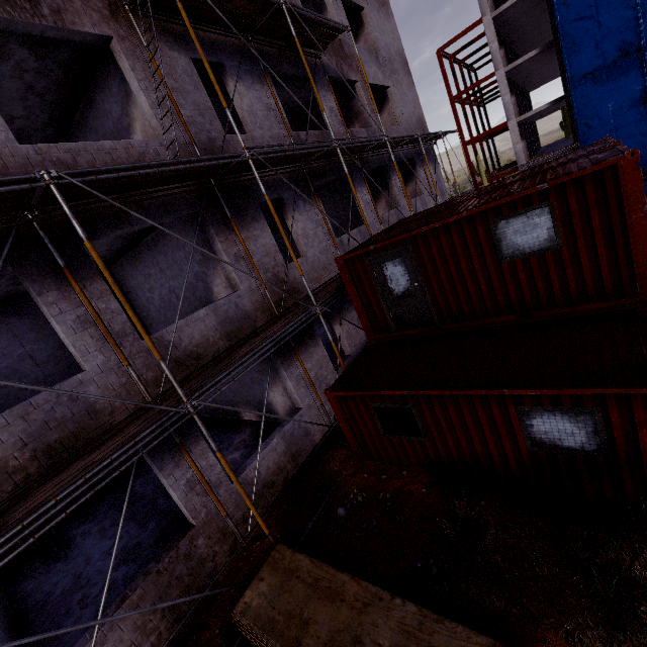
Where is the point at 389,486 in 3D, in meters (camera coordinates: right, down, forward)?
(1.46, 3.61, 7.16)

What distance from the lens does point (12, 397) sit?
1091 cm

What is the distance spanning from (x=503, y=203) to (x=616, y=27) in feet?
91.9

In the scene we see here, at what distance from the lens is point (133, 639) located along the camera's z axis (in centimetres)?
591

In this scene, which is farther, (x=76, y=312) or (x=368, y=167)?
(x=368, y=167)

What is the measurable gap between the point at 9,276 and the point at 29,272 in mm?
4030

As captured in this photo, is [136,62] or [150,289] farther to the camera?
[150,289]

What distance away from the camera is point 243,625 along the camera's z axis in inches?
199

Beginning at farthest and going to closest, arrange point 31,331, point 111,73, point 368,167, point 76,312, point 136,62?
point 368,167
point 31,331
point 111,73
point 136,62
point 76,312

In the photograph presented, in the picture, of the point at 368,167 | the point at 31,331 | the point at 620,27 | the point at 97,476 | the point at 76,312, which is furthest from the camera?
the point at 620,27

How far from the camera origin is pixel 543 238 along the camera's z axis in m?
6.15

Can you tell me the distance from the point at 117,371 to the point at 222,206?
4937mm

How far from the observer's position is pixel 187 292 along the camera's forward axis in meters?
11.2

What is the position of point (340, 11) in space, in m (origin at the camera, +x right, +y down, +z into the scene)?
(0.79, -14.85, 15.41)

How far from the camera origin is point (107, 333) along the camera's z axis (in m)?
6.09

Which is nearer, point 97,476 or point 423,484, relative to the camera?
point 97,476

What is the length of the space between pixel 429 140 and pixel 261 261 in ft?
54.9

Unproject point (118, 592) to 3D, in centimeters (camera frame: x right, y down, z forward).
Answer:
(-478, 629, 756)

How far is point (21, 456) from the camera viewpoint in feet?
17.0

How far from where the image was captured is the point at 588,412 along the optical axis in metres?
4.72

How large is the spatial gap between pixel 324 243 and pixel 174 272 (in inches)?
209

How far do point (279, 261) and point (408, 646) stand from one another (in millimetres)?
8795

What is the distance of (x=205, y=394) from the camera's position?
579 centimetres
